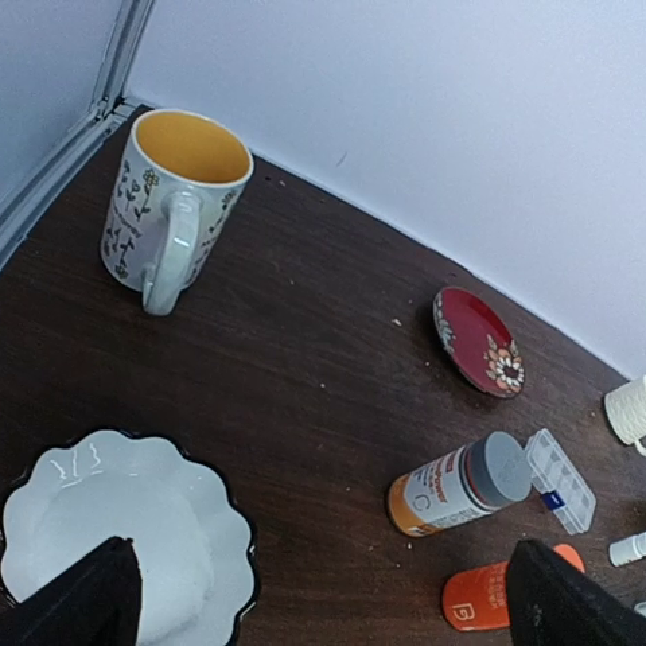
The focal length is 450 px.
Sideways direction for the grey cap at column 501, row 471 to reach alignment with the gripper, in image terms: left.
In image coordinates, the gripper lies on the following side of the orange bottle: left.
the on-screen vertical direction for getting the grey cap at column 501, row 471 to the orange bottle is down
